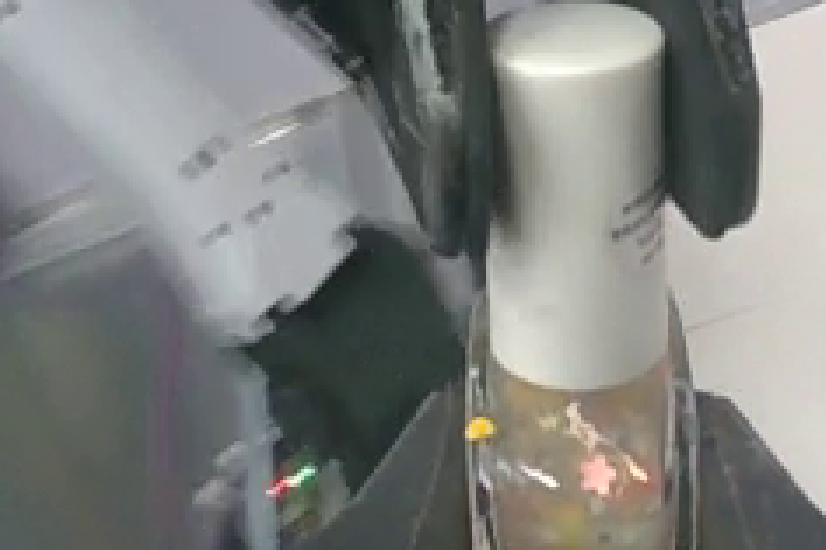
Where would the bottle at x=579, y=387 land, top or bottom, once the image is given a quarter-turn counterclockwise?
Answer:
top
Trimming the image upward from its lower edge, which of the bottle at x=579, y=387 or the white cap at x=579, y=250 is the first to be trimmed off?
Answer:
the bottle
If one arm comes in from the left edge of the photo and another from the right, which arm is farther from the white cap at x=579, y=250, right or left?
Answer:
left
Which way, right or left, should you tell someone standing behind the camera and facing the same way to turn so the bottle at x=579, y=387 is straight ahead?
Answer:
right
